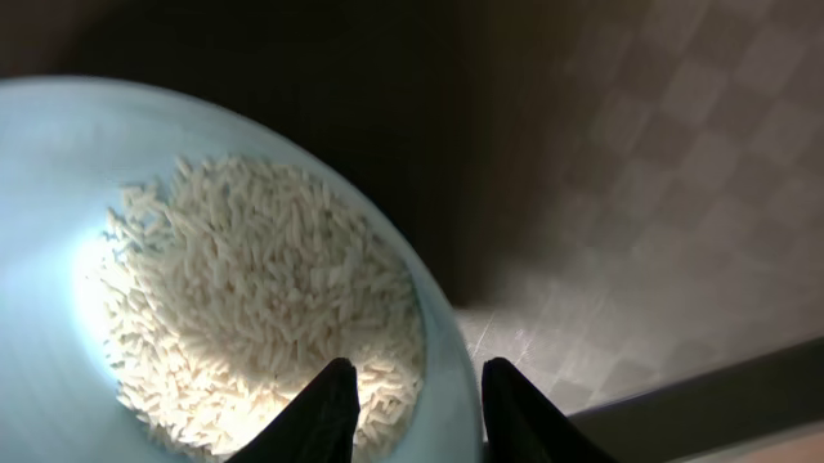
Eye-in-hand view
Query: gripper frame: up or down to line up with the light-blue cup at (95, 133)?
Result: You'd move up.
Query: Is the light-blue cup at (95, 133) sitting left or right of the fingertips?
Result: Should be left.
